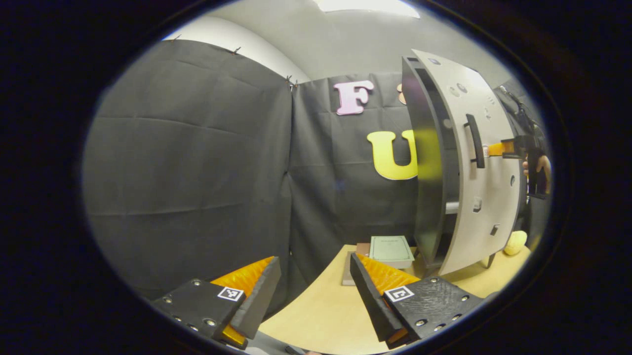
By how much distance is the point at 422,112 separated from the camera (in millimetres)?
429

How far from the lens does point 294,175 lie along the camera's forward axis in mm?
1070

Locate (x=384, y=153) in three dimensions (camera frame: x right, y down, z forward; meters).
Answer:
(0.416, -0.177, 0.865)

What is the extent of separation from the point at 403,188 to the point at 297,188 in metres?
0.68

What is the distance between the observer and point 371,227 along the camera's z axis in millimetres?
876

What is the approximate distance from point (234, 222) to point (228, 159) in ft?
1.11

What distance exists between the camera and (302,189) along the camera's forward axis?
3.456ft

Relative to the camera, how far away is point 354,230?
3.026 ft

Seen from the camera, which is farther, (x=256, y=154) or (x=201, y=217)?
(x=256, y=154)

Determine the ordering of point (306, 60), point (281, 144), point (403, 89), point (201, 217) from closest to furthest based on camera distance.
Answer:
point (201, 217) < point (403, 89) < point (281, 144) < point (306, 60)

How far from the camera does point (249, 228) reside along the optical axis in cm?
72.7

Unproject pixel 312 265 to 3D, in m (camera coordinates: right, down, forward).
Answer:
(-0.014, 0.729, 1.027)

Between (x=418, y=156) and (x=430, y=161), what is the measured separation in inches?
6.72

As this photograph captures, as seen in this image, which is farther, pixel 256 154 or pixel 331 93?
pixel 331 93

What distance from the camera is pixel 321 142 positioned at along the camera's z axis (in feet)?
3.39

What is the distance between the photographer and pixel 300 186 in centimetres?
106.0

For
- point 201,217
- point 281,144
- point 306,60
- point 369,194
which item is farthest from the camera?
point 306,60

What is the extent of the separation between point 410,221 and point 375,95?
3.207 feet

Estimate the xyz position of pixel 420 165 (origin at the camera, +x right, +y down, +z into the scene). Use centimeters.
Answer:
(47.7, -7.1, 59.4)

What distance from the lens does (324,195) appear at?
1.01 metres

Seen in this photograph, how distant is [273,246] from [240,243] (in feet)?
0.82

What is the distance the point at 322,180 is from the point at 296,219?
358mm

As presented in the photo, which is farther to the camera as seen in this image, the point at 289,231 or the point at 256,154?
the point at 289,231
